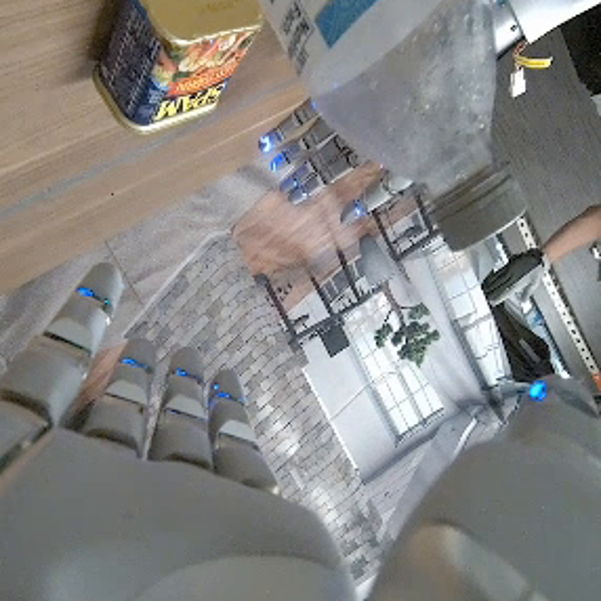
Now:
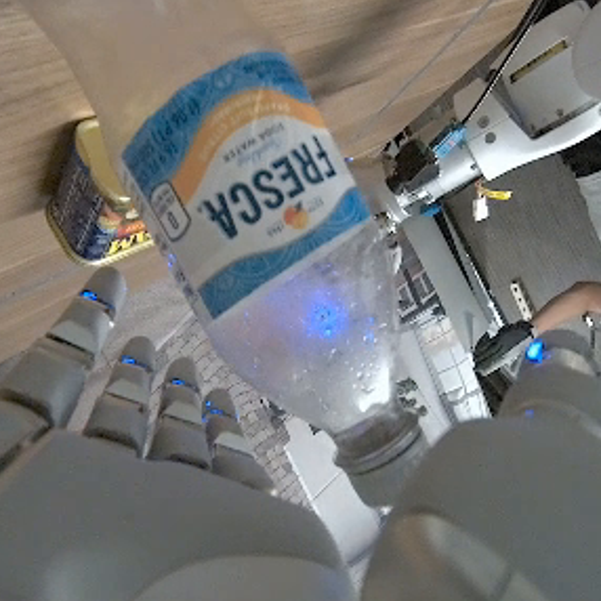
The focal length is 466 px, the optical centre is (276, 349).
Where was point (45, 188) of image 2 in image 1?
[93, 48]
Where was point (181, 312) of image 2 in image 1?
[199, 235]
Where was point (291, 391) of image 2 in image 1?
[401, 129]
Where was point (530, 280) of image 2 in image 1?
[538, 214]
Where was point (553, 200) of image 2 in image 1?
[564, 128]
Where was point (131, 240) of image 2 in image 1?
[178, 106]
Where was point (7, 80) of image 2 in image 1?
out of view
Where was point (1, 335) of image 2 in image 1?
[32, 244]
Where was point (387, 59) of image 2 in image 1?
out of view
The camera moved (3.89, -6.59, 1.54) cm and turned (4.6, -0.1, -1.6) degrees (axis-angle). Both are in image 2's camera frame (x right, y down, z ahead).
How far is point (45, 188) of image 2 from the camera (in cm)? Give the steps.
In image 1: (93, 48)
Lens distortion: small, but non-square pixels can throw off triangulation
Depth ≈ 32.0 cm
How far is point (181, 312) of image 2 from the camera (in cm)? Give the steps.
In image 1: (199, 235)
Lens distortion: small, but non-square pixels can throw off triangulation
Depth ≈ 86.3 cm
